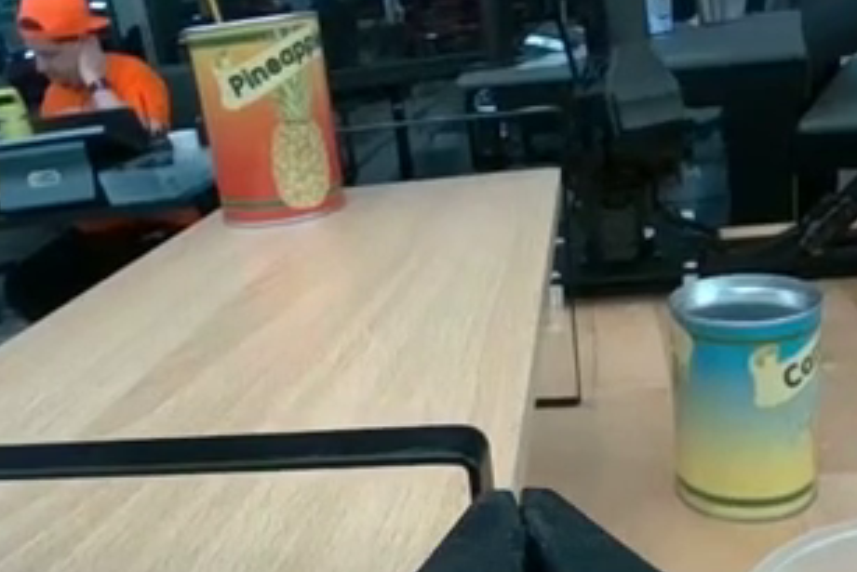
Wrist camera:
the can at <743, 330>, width roughly 6.3 centimetres
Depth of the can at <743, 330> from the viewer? roughly 39.0 centimetres
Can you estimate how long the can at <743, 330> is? roughly 11.6 centimetres
